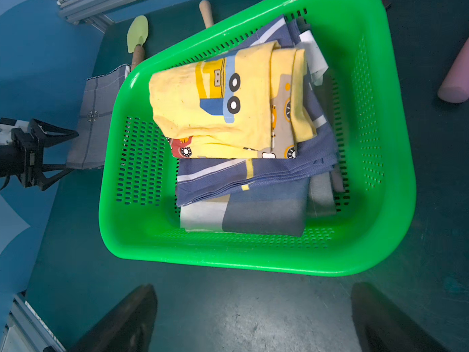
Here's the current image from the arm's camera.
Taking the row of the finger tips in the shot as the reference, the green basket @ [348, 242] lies above it.
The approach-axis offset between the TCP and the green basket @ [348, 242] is 8.3 centimetres.
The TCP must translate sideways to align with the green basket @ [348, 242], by 8.3 centimetres right.
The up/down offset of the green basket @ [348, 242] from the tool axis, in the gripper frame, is 4.2 centimetres down.
